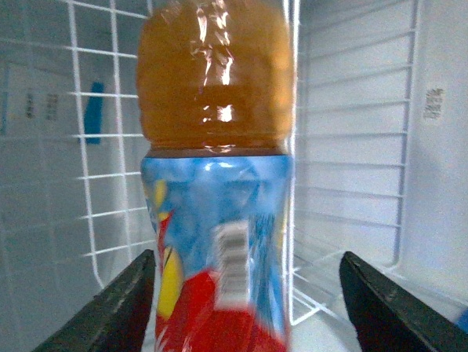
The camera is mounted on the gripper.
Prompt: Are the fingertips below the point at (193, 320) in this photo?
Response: No.

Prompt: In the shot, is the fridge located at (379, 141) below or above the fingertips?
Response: The fridge located at (379, 141) appears above the fingertips in the shot.

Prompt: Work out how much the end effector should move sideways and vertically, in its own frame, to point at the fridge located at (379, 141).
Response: Go 6.7 in to the right and 2.2 in down.

